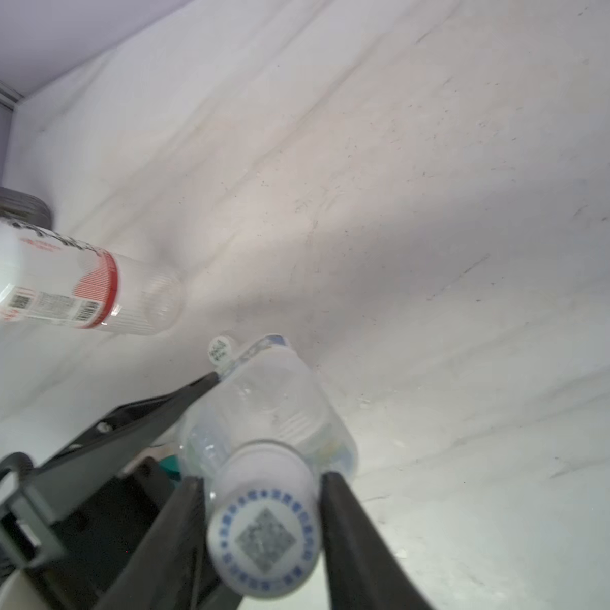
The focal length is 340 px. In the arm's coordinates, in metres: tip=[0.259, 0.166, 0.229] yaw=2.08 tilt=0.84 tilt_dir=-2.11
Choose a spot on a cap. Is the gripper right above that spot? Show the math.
Cap: at (264, 527)
Where the gripper would land: (260, 493)
Gap right in the picture ≈ 0.009 m
Gap up in the picture ≈ -0.003 m
Picture right, in the arm's axes = (cos(yaw), sin(yaw)) = (cos(2.08), sin(2.08)) = (-0.487, 0.873)
Picture up, in the arm's axes = (-sin(yaw), cos(yaw)) = (-0.873, -0.487)
Move = gap right × picture right + gap up × picture up = 0.009 × (-0.487, 0.873) + (-0.003) × (-0.873, -0.487) = (-0.002, 0.009) m
Goal = tip + move = (0.259, 0.166) + (-0.002, 0.009) = (0.257, 0.175) m
Distance to move = √((-0.002)² + 0.009²) = 0.009 m
Lined up (within 0.02 m)? 0.009 < 0.02, so yes
